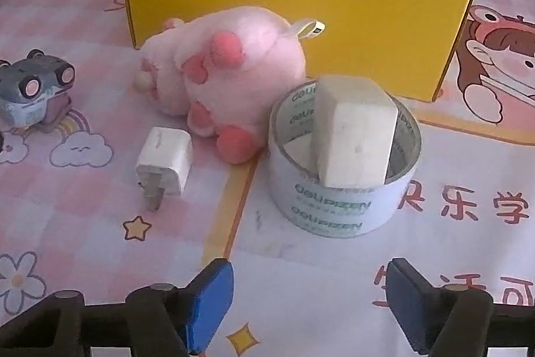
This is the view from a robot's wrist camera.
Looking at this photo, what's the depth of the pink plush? I'd say 21.8 centimeters.
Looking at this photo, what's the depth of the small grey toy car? I'd say 22.7 centimeters.
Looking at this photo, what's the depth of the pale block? I'd say 18.6 centimeters.
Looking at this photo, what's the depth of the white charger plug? I'd say 22.2 centimeters.
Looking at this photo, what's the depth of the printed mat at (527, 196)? I'd say 27.0 centimeters.
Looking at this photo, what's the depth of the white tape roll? I'd say 21.8 centimeters.
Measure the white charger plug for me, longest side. Probably 4.7 centimeters.
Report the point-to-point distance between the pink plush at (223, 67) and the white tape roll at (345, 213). Best guess: 9.7 centimeters.
